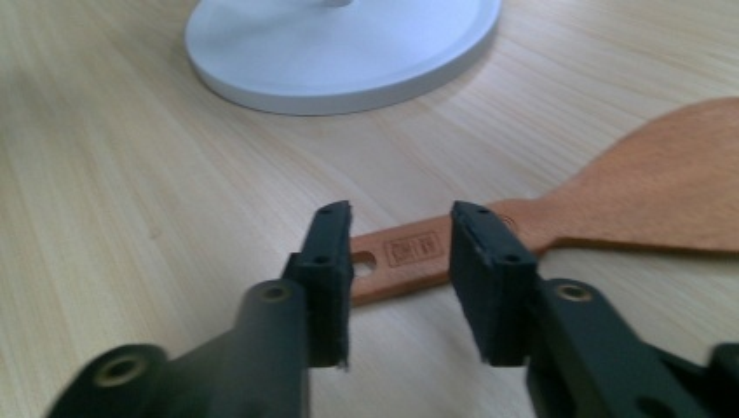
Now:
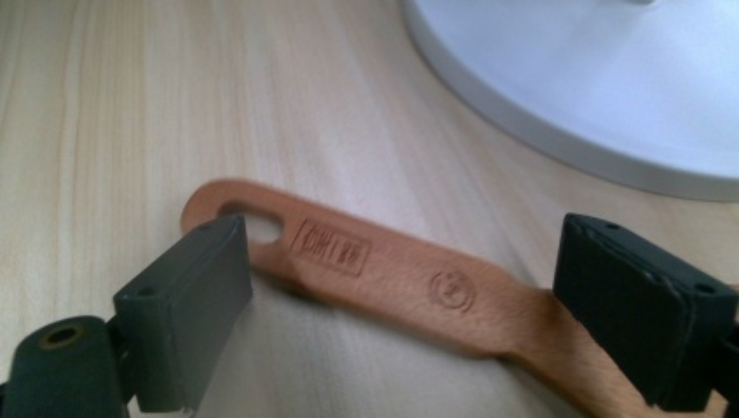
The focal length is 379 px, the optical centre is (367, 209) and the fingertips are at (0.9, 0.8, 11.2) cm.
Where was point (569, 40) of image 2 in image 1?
[299, 37]
